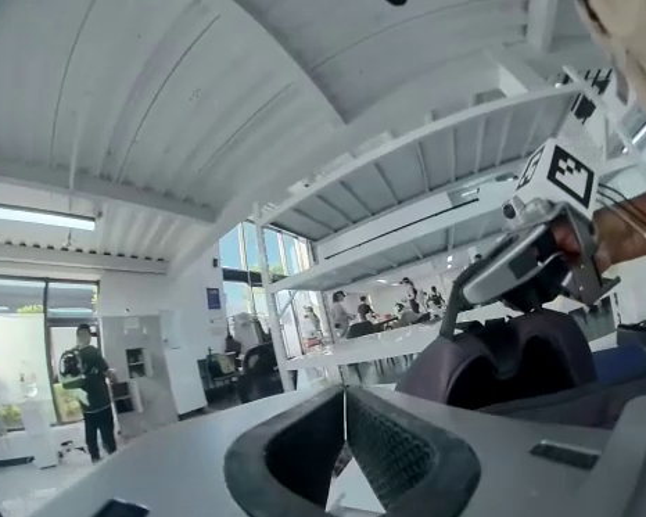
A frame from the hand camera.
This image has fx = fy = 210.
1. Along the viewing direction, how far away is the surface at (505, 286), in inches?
5.8
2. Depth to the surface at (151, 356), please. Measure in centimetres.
249.1
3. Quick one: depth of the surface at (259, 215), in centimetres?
129.3
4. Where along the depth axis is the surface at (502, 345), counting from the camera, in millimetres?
155
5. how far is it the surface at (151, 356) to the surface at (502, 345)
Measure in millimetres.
3875
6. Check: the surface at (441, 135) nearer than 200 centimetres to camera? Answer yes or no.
Yes
